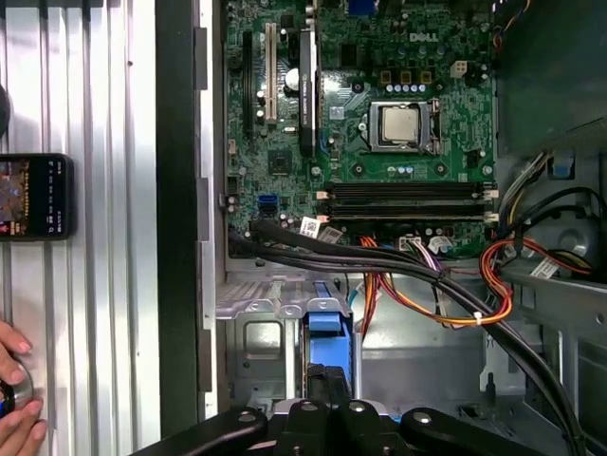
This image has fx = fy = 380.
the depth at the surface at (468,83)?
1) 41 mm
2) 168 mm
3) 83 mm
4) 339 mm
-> 4) 339 mm
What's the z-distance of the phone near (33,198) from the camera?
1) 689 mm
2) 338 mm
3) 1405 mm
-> 2) 338 mm
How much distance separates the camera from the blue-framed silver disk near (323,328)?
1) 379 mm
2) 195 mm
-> 2) 195 mm
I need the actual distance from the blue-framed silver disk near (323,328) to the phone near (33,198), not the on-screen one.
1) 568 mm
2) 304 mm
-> 2) 304 mm
